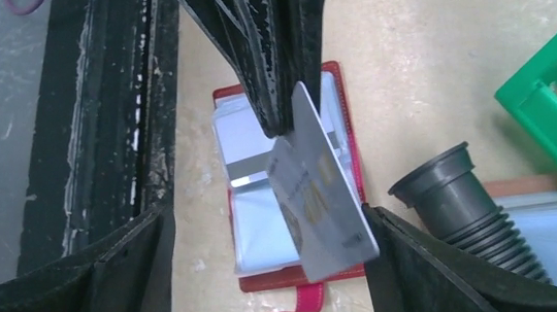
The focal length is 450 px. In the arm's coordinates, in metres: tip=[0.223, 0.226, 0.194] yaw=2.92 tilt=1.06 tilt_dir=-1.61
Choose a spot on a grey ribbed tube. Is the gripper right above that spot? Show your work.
Grey ribbed tube: pixel (439, 189)
Where the gripper would land: (345, 244)
Offset right in the image ≈ 0.063 m
Offset up in the image ≈ 0.026 m
Image right, in the arm's axes = (cos(yaw), sin(yaw)) = (cos(2.92), sin(2.92)) = (-0.976, 0.220)
Image up, in the arm's axes = (-sin(yaw), cos(yaw)) = (-0.220, -0.976)
Move = offset right * image right + offset up * image up = 0.063 * (-0.976, 0.220) + 0.026 * (-0.220, -0.976) = (-0.067, -0.012) m
New position = tip + move = (0.223, 0.226) + (-0.067, -0.012) = (0.156, 0.214) m
Length of the move = sqrt((-0.067)^2 + (-0.012)^2) = 0.068 m
Lined up (within 0.02 m)? 0.068 >= 0.02, so no
